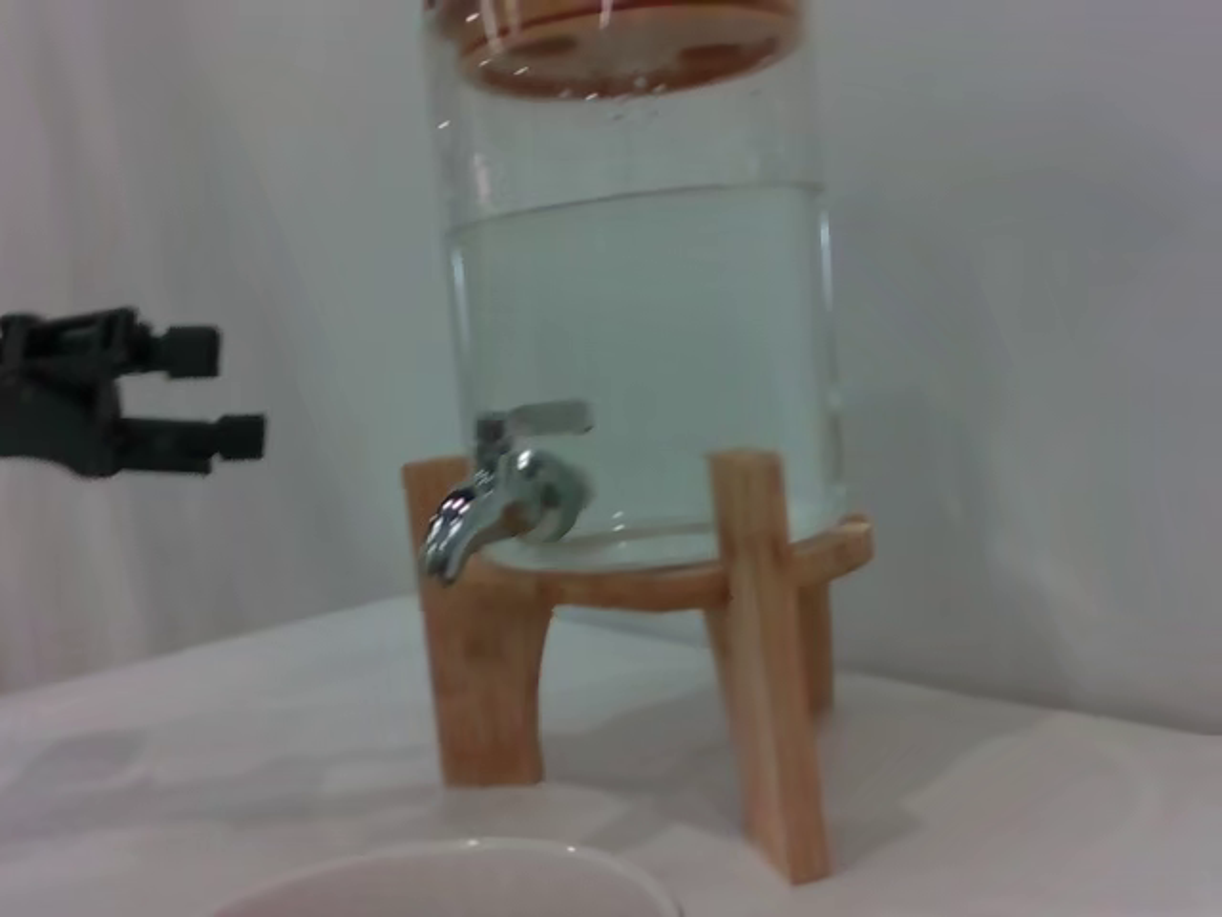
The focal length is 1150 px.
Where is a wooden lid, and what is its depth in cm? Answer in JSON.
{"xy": [537, 48], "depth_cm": 40.8}
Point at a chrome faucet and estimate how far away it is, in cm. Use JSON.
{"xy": [524, 495], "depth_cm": 41.5}
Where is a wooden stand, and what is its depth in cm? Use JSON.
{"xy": [760, 597], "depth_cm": 39.4}
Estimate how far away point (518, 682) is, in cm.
50.5
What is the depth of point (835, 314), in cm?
60.4
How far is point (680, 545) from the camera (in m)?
0.421
